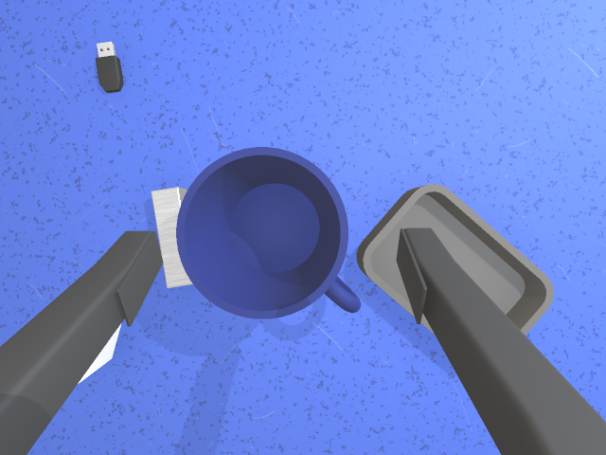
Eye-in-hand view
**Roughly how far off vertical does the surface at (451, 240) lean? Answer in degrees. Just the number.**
90

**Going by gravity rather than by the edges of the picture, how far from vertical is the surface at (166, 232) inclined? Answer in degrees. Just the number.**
90

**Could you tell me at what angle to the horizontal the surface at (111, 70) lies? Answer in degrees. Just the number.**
1

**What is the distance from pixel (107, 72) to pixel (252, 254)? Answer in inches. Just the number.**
7.2

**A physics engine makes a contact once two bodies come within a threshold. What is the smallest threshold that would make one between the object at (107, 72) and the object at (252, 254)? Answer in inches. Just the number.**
4.9

